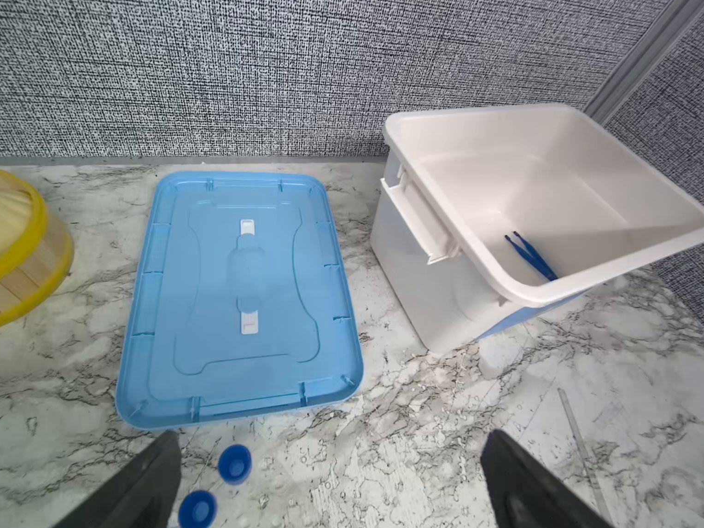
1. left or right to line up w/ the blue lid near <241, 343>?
left
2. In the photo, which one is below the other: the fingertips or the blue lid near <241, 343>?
the fingertips
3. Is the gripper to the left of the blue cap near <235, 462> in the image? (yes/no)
no
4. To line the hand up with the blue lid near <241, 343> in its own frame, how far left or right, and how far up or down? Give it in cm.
9.5 cm to the left and 13.2 cm down
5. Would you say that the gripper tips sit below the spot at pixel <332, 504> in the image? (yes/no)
no
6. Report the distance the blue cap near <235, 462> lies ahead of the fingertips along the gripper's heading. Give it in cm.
about 11.8 cm
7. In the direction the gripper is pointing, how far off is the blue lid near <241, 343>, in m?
about 0.214 m
